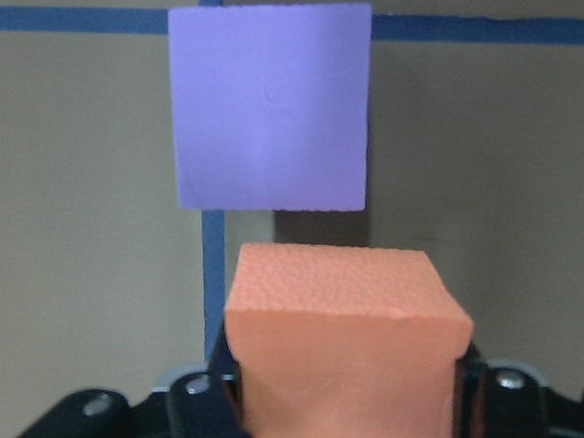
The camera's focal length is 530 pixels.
Query: From this vantage point, how far off is the spot at (433, 127)?
Result: about 213 mm
Query: Estimate the true distance between the spot at (410, 431) and the spot at (508, 22).
Result: about 154 mm
Query: distance camera the spot at (438, 349)
Result: about 127 mm
Query: What depth would a depth sensor at the camera report for the spot at (508, 22)?
Result: about 199 mm
Query: From this vantage point, how far off is the spot at (410, 431)?
Result: about 130 mm
Query: Estimate depth: the spot at (269, 166).
Result: about 162 mm
